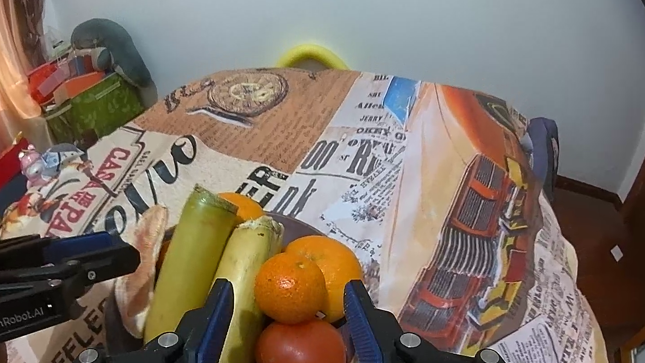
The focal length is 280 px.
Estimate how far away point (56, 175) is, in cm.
30.8
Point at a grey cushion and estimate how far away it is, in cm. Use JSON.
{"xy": [115, 52], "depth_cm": 104.4}
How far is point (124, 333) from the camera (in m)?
0.17
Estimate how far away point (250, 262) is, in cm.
15.8
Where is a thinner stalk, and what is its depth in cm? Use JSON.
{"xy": [245, 286], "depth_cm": 15.1}
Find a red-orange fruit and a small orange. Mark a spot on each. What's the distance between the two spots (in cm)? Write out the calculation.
Red-orange fruit: at (299, 358), depth ≈ 12.5 cm
Small orange: at (290, 291), depth ≈ 13.3 cm
Difference in the image plane ≈ 3.4 cm
Depth difference = 13.3 − 12.5 = 0.8 cm
Straight-line distance = √(difference in the image plane² + depth difference²) = √(3.4² + 0.8²) = 3.5 cm
